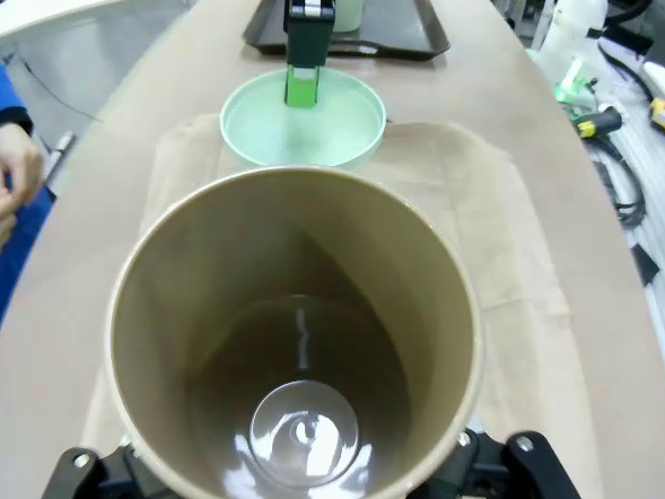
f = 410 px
**What's the range from the camera to the spot at column 493, row 86? Use a full sentence.**
The camera is separated from the spot at column 493, row 86 by 0.497 m.

**How far does the spot at column 448, row 274 lie from the point of view of this shot? Use a full sentence.**
The distance from the camera to the spot at column 448, row 274 is 0.100 m.

**Relative to the camera, is the spot at column 386, row 71 farther off than the spot at column 388, row 136?**
yep

**please estimate depth for the spot at column 561, row 220
Use a full sentence.**
From the viewpoint of this photo, the spot at column 561, row 220 is 0.360 m away.

**Where along the depth axis is the spot at column 518, row 192, counting from the camera? Use a full sentence.**
Measured from the camera, the spot at column 518, row 192 is 0.378 m away.

**More than 0.06 m between the camera and the spot at column 335, row 439?**
yep

**Let me check the distance from the spot at column 518, row 192 to the spot at column 493, row 86. Use a full sentence.**
The distance of the spot at column 518, row 192 from the spot at column 493, row 86 is about 0.205 m.

